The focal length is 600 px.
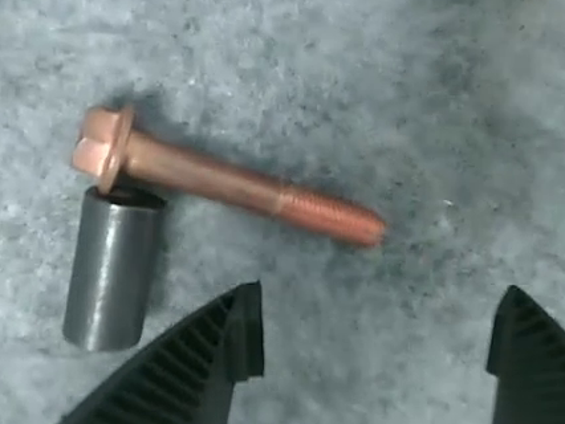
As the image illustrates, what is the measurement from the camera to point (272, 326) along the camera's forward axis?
0.521ft

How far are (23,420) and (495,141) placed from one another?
0.460 ft

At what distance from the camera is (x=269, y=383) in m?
0.163

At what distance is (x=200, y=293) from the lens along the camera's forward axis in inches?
6.02

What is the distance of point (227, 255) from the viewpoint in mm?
152

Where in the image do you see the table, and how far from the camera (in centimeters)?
(512, 81), 15.5 centimeters

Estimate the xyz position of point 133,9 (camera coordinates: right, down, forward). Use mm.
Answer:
(-33, -45, 133)

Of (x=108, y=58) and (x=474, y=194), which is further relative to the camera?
(x=474, y=194)

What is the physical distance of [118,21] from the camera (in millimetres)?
133

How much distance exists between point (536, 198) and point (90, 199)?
0.116 metres

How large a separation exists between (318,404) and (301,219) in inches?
2.26

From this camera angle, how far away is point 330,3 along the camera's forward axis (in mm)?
141

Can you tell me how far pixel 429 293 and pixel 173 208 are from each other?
0.242ft

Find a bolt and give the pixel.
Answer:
(227,180)

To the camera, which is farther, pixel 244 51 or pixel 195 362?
pixel 244 51

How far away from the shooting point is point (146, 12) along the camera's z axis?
0.439 feet

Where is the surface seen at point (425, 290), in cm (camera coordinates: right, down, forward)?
(3.9, 2.2, 16.5)

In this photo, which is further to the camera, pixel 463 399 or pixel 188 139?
pixel 463 399

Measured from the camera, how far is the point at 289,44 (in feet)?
0.465
